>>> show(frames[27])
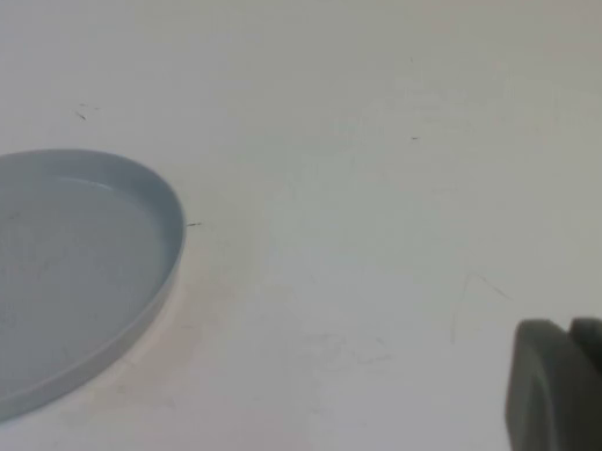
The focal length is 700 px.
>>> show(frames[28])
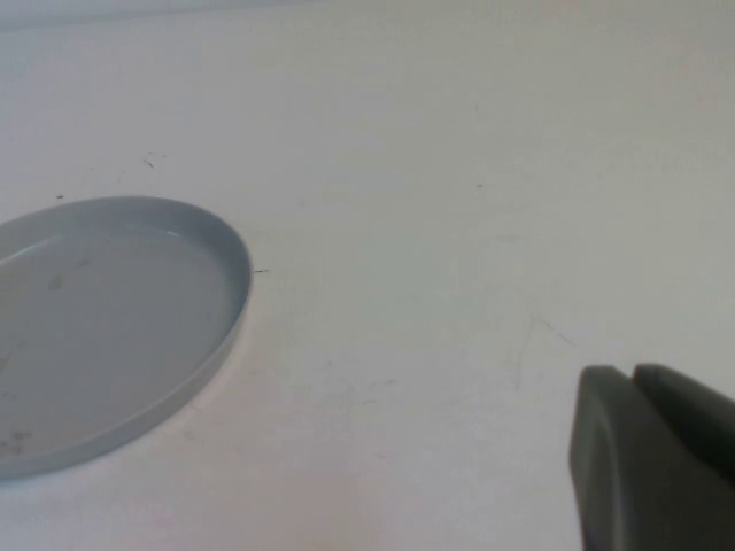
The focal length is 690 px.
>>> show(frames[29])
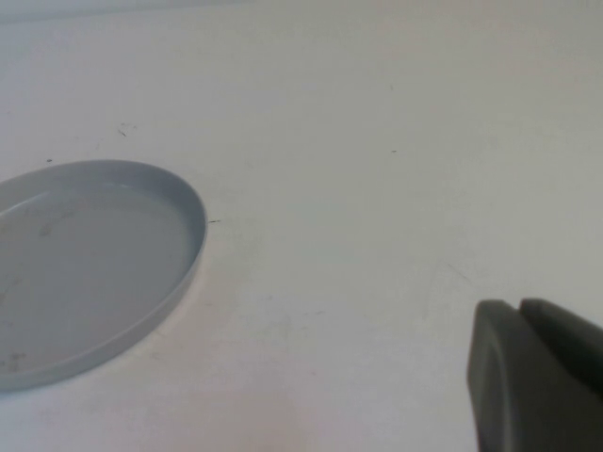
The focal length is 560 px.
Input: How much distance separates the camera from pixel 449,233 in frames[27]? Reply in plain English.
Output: I'd estimate 0.346 m.
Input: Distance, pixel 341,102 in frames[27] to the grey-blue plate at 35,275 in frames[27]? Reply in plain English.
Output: ~0.220 m
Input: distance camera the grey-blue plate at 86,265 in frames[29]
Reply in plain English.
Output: That's 0.332 m.
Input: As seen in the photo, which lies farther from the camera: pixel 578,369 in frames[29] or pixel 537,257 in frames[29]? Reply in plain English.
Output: My answer is pixel 537,257 in frames[29].
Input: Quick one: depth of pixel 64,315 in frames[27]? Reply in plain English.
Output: Somewhere near 0.309 m.
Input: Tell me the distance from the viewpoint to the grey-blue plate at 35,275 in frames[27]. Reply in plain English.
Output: Its depth is about 0.332 m.
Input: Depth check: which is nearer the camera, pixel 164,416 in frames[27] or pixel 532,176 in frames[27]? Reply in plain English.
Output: Pixel 164,416 in frames[27] sits closer.
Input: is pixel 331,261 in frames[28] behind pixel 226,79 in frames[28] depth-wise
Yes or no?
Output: No
